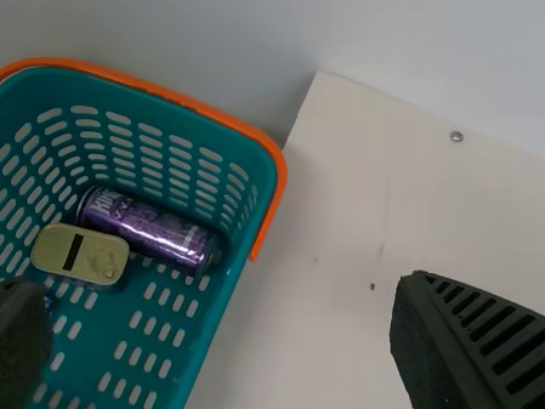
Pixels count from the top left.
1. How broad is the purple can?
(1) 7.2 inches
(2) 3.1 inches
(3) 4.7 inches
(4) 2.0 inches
4
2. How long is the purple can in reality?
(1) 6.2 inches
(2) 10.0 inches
1
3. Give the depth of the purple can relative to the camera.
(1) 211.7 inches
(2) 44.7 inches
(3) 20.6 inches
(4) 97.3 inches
3
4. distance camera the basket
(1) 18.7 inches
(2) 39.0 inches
1
